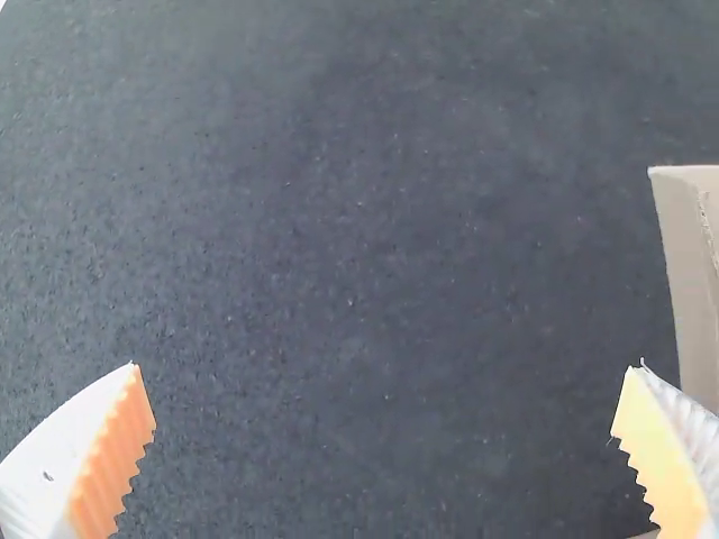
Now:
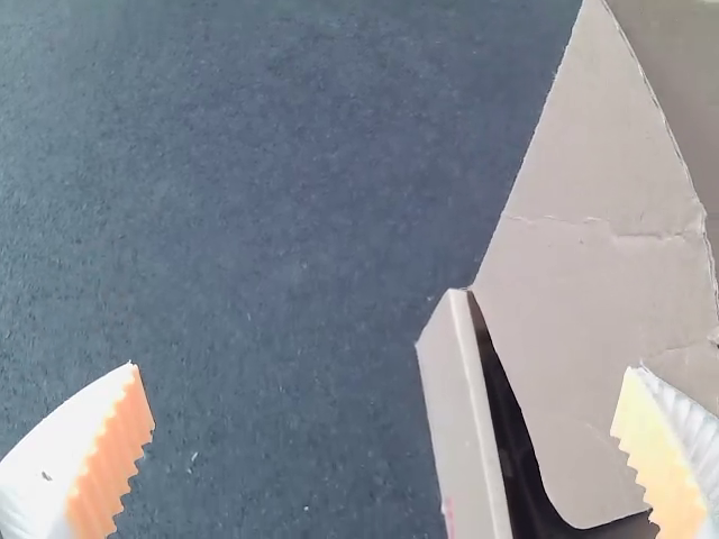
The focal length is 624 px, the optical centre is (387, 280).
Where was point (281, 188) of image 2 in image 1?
[491, 365]
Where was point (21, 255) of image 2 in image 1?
[170, 396]
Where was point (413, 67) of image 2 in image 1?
[630, 229]
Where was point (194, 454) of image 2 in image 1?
out of view
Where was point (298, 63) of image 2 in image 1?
[510, 209]
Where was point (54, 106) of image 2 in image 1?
[210, 213]
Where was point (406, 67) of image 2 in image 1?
[622, 228]
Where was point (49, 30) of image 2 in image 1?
[199, 108]
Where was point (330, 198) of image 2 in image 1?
[544, 382]
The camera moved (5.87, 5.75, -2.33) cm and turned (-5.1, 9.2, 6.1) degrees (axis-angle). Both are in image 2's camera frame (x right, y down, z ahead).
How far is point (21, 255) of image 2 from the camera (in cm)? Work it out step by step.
In image 1: (170, 396)
Lens distortion: too large to triangulate
Estimated depth ≈ 28.0 cm
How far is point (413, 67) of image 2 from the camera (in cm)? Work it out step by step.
In image 1: (630, 229)
Lens distortion: too large to triangulate
Estimated depth ≈ 34.3 cm
